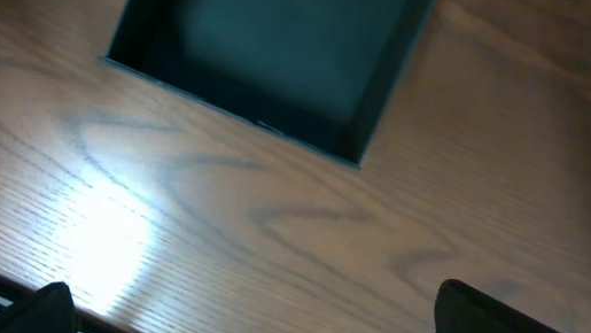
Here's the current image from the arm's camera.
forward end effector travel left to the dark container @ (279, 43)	11.0 inches.
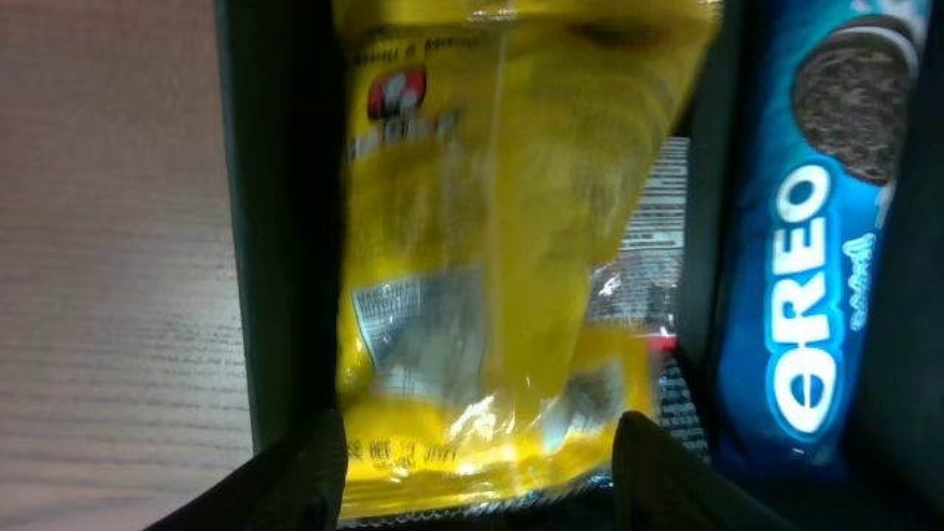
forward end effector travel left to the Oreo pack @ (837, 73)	2.9 inches.
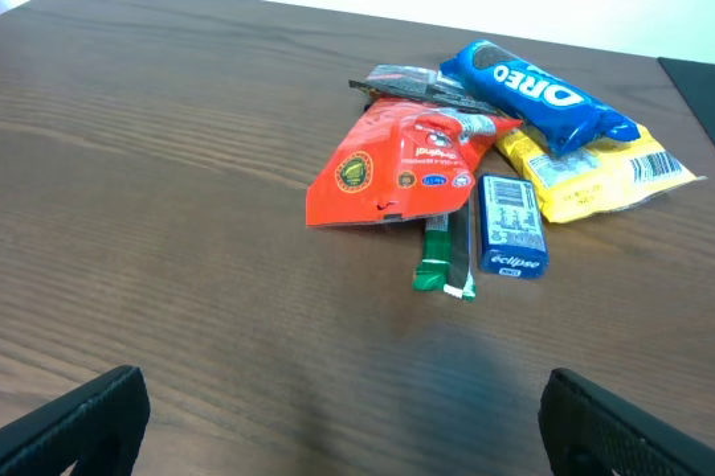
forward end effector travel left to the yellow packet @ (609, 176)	8.5 inches.
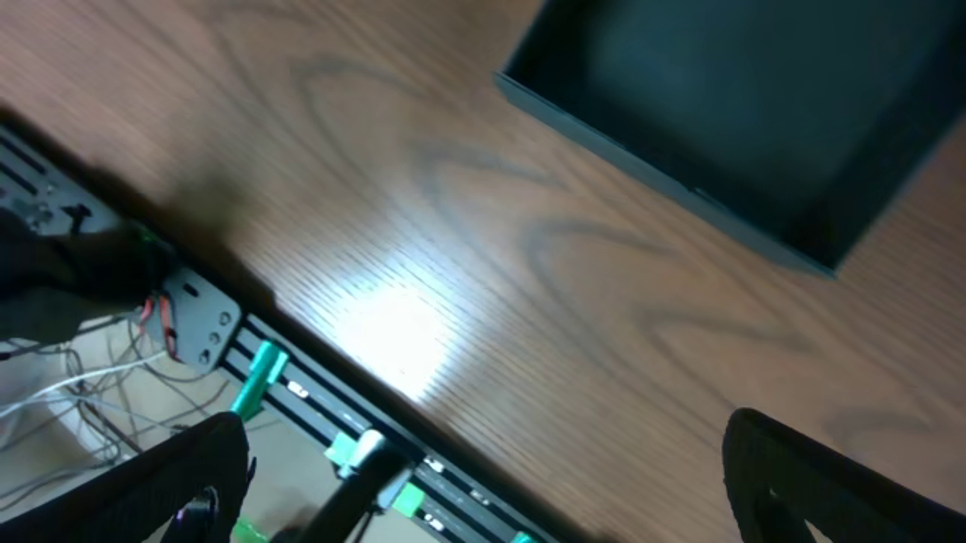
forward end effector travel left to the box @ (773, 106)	9.7 inches.
